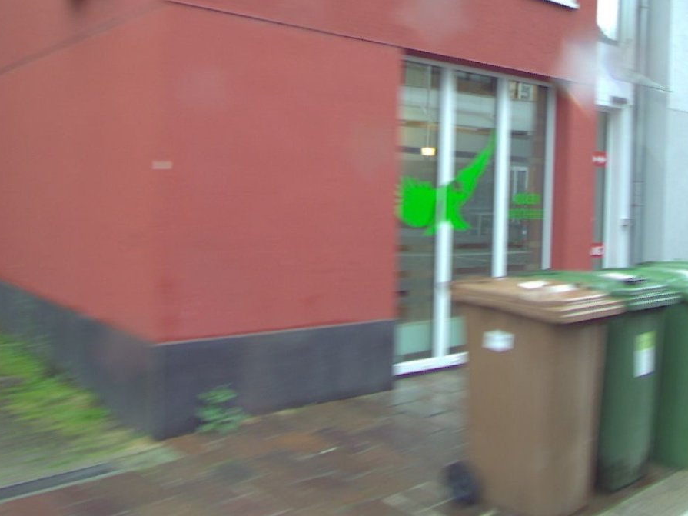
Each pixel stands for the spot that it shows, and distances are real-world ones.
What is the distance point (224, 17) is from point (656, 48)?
5.57 meters

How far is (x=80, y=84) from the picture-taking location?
5420mm

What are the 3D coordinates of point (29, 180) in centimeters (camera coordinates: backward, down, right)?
(-640, -64, -271)

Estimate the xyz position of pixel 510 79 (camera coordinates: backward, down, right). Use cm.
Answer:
(-670, -151, 145)

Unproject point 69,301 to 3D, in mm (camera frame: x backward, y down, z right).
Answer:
(-5643, 311, -2060)

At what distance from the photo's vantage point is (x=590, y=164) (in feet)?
23.9

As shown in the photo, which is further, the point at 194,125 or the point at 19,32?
the point at 19,32

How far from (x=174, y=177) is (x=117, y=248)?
78 cm

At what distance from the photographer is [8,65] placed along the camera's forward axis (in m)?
6.84

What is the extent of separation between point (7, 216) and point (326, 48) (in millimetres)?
3689

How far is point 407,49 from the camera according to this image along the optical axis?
5.86 metres

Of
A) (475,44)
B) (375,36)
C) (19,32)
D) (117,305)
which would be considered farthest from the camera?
(19,32)

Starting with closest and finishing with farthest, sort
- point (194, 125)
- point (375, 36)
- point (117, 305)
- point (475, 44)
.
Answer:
1. point (194, 125)
2. point (117, 305)
3. point (375, 36)
4. point (475, 44)

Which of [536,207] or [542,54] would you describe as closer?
[542,54]

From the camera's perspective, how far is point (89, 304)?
5.33 meters

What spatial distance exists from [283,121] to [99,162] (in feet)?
4.37

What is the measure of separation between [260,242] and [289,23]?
139 centimetres

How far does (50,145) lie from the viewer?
5966 millimetres

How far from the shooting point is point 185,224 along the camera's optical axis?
4526 millimetres

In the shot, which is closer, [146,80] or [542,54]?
[146,80]

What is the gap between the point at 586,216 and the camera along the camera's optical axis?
23.9 ft

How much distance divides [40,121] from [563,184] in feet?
15.4

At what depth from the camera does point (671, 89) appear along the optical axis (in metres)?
8.23
